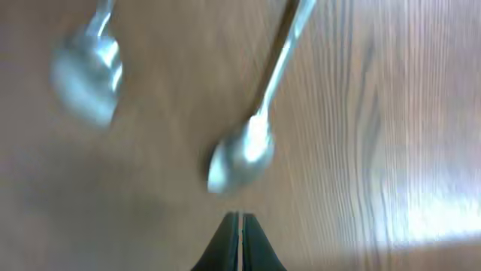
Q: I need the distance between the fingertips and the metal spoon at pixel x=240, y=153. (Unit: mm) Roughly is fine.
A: 80
